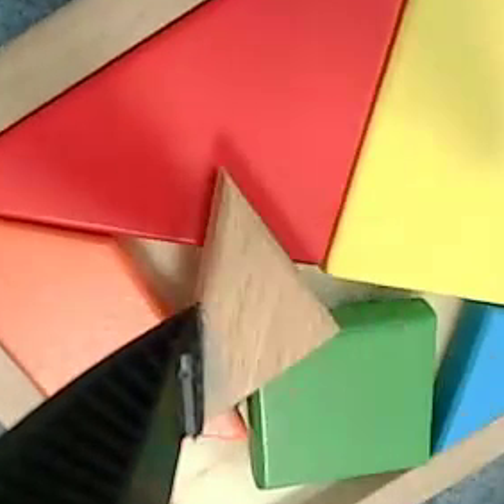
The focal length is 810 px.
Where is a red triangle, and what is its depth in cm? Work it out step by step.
Position in the image: (258, 86)
Endpoints: (176, 22), (325, 253)
Size in pixels = √((325 - 176)² + (253 - 22)²) = 275 px
Actual size ≈ 4.9 cm
Distance from the camera = focal length × actual size / size in pixels = 810 × 4.9 / 275 = 14.4 cm
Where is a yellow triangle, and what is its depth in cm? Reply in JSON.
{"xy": [469, 202], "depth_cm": 14.9}
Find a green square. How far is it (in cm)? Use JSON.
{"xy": [345, 413], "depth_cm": 15.9}
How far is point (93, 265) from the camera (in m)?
0.14
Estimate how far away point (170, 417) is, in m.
0.11
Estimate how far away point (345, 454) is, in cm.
16.2
